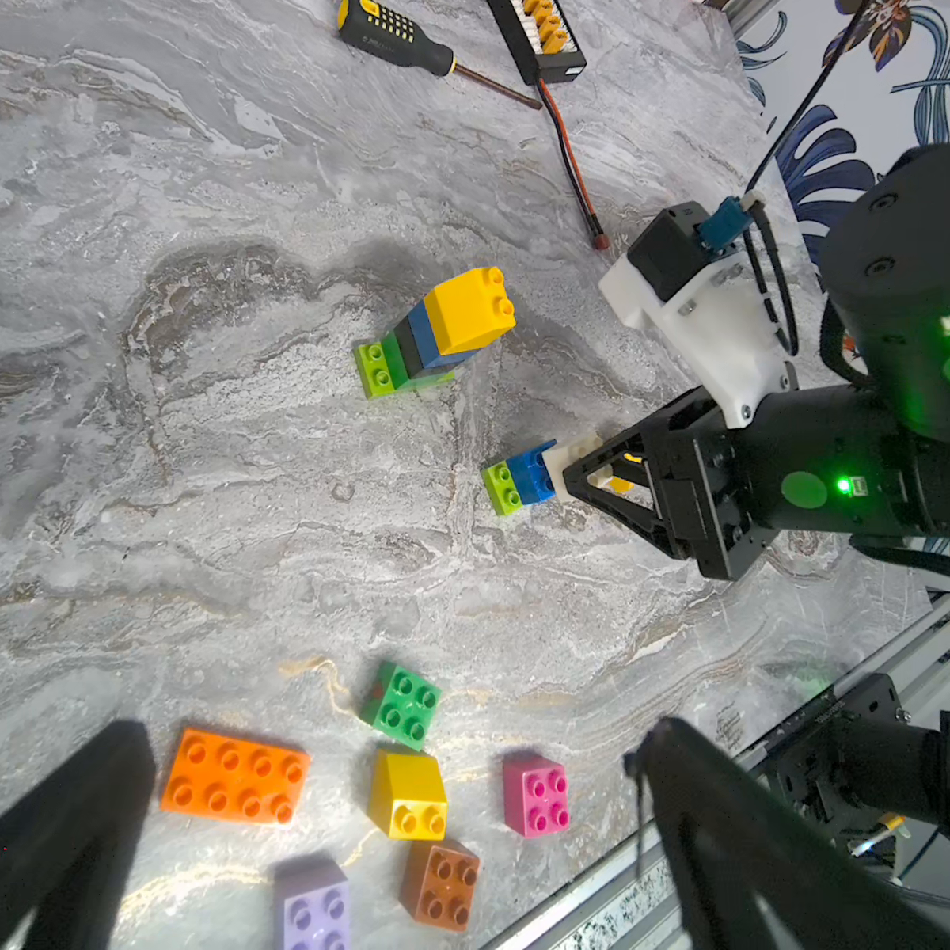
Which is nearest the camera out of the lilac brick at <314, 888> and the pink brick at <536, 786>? The lilac brick.
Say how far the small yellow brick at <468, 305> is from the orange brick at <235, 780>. 24.4 cm.
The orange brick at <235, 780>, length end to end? 6.1 cm.
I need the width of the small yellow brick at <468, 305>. 4.1 cm.
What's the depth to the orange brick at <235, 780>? 25.1 cm.
